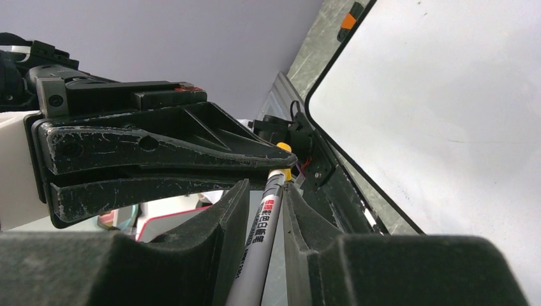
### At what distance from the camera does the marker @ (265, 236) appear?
Approximately 102 mm.

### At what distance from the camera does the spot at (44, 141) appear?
Approximately 122 mm.

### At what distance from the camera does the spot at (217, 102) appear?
Approximately 808 mm.

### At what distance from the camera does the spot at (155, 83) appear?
Approximately 179 mm.

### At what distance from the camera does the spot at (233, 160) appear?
Approximately 157 mm.

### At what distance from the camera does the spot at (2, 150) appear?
Approximately 129 mm.

